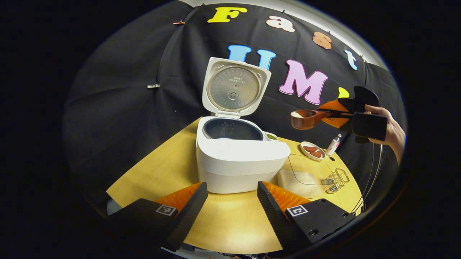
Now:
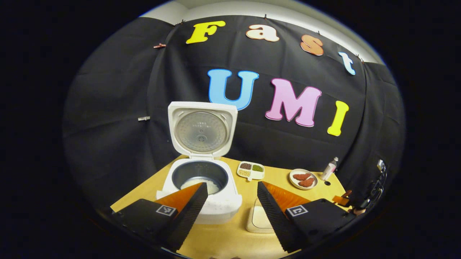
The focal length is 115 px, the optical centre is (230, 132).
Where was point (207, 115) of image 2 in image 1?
[244, 71]
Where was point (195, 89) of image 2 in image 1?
hidden
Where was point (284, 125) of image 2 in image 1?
[294, 100]
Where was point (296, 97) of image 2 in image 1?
[307, 77]
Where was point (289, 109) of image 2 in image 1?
[299, 86]
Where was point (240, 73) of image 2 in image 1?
[259, 51]
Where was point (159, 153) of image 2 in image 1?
[165, 124]
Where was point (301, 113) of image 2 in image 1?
[310, 91]
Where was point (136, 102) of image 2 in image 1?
[148, 69]
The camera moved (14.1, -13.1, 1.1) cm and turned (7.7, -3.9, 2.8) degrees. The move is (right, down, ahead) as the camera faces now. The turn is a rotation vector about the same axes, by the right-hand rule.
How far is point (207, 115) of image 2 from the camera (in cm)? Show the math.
In image 1: (244, 71)
Lens distortion: too large to triangulate
Depth ≈ 37.3 cm
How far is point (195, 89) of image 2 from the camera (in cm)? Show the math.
In image 1: hidden, so can't triangulate
Depth ≈ 69.5 cm
